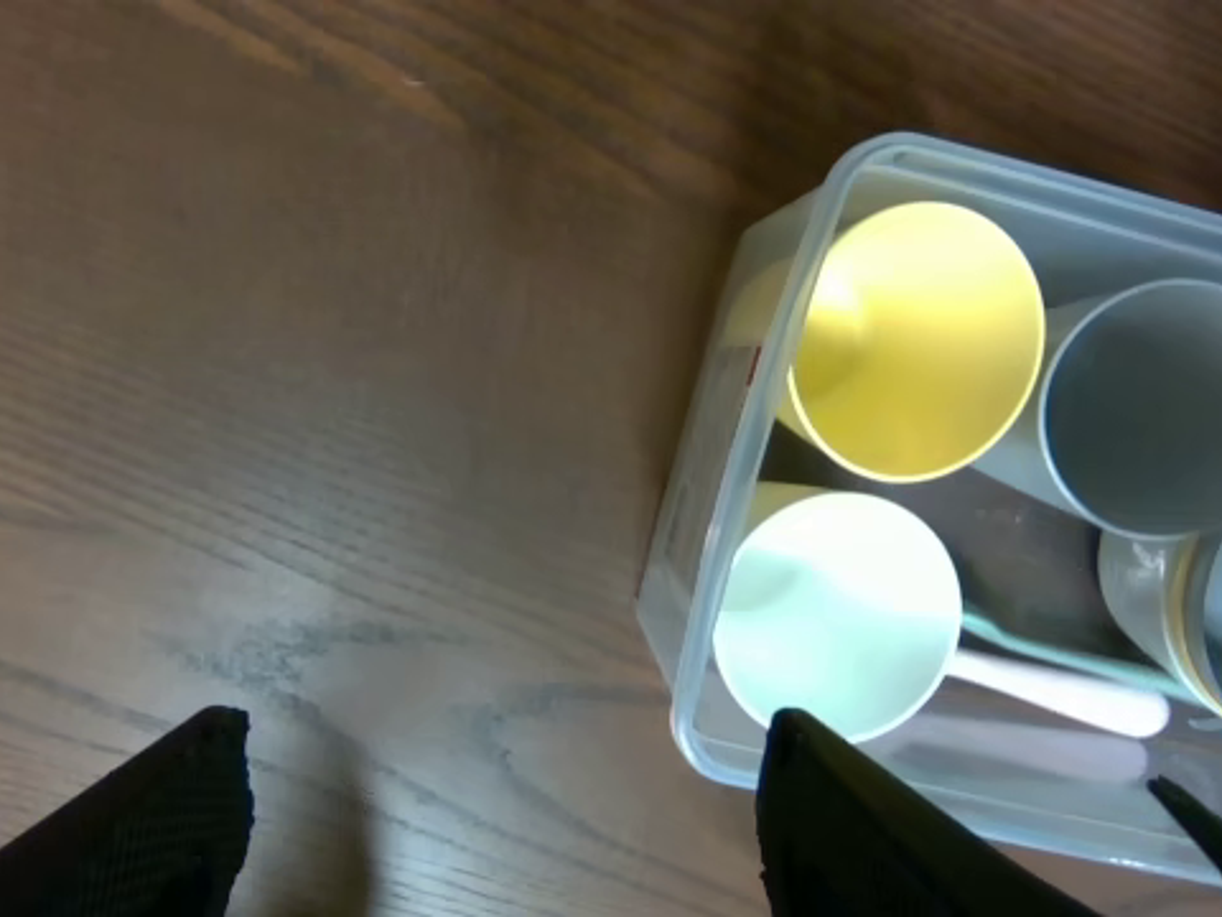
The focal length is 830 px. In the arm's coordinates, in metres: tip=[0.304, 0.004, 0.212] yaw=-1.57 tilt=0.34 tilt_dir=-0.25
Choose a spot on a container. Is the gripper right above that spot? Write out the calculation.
Container: pixel (1106, 238)
Going straight down, the gripper lands at: (440, 470)
Offset right in the image ≈ 0.185 m
Offset up in the image ≈ 0.080 m
Image right, in the arm's axes = (cos(yaw), sin(yaw)) = (cos(-1.57), sin(-1.57)) = (0.001, -1.000)
Image up, in the arm's axes = (-sin(yaw), cos(yaw)) = (1.000, 0.001)
Move = offset right × image right + offset up × image up = 0.185 × (0.001, -1.000) + 0.080 × (1.000, 0.001) = (0.080, -0.185) m
Goal = tip + move = (0.304, 0.004) + (0.080, -0.185) = (0.384, -0.181) m
Length of the move = √(0.080² + (-0.185)²) = 0.202 m
Lined up (within 0.02 m)? 0.202 ≥ 0.02, so no
